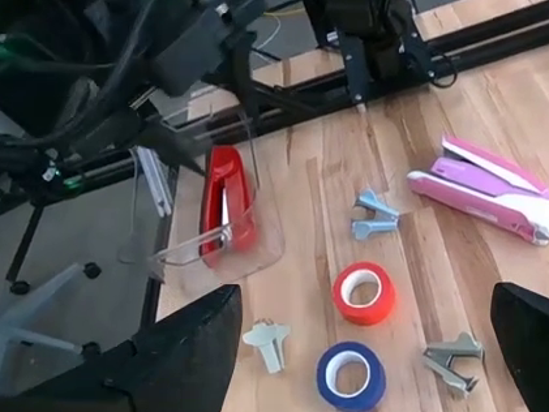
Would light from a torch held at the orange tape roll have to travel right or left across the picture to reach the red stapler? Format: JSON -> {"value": "left"}
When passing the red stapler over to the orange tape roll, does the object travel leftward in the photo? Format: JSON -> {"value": "no"}
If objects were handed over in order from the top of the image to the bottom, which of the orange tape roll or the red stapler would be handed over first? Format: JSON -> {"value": "the red stapler"}
